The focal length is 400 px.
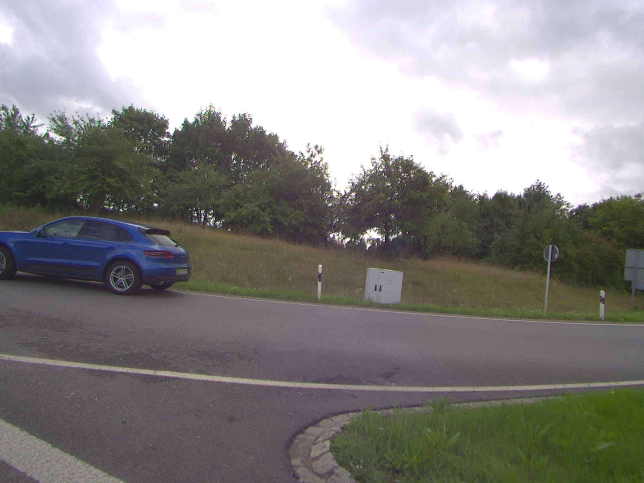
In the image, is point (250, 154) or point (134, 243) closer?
point (134, 243)

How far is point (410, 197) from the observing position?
20.6 m

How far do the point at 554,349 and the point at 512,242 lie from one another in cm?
2703

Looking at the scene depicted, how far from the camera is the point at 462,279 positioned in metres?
20.2

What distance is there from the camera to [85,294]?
842cm

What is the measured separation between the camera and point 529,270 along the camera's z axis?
28.6 meters

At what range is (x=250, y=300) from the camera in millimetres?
10190

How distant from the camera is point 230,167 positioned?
145ft

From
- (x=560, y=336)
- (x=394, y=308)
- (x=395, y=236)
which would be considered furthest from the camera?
(x=395, y=236)

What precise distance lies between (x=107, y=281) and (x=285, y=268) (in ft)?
30.1

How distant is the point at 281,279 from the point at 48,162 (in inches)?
667

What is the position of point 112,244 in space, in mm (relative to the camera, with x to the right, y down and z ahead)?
(-4527, 55, 8889)

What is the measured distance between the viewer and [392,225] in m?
21.8

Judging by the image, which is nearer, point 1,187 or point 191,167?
point 1,187

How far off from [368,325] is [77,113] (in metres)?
26.0

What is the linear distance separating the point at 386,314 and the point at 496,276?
14.5 metres

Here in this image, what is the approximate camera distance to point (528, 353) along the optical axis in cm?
723

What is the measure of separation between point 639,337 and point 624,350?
3079 millimetres

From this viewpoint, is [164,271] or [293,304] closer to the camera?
[164,271]

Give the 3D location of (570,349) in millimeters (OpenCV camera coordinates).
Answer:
(5277, 2204, 8064)

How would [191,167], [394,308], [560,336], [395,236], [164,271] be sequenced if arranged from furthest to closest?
[191,167], [395,236], [394,308], [560,336], [164,271]

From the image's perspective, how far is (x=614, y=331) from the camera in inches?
458

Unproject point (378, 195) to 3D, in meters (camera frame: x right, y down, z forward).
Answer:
(3.05, -2.36, 21.06)
